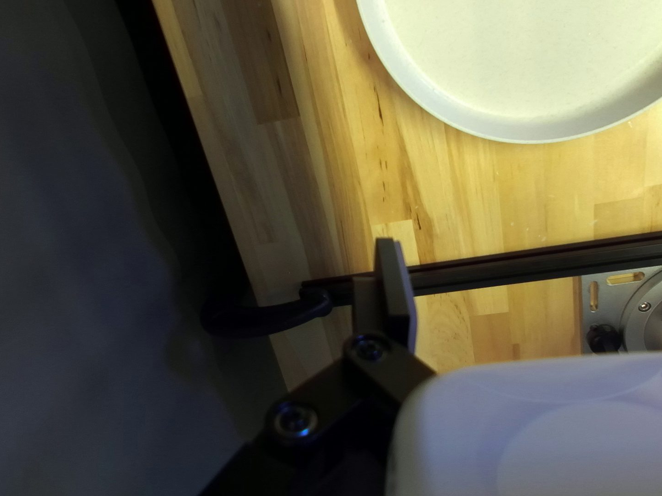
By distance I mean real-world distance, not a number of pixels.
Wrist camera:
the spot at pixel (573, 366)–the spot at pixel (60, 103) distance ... 42 cm
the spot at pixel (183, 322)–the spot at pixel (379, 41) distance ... 33 cm
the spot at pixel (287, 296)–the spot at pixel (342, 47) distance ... 22 cm
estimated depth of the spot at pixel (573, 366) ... 8 cm
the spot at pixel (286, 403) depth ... 9 cm
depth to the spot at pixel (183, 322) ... 50 cm
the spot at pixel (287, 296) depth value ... 46 cm
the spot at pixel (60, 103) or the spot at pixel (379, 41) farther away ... the spot at pixel (60, 103)
